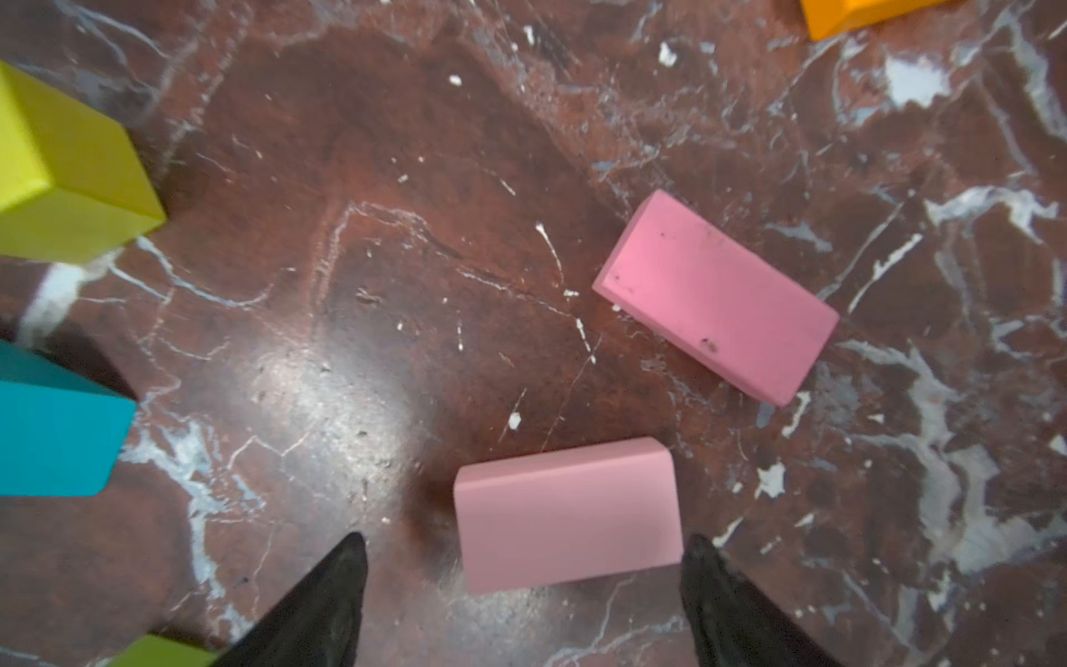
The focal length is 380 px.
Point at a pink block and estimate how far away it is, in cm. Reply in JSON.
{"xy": [568, 515], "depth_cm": 10.2}
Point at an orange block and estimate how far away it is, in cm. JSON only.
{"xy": [842, 21], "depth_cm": 10.7}
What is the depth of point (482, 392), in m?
0.116
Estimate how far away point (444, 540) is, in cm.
11.6
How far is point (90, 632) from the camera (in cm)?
11.4
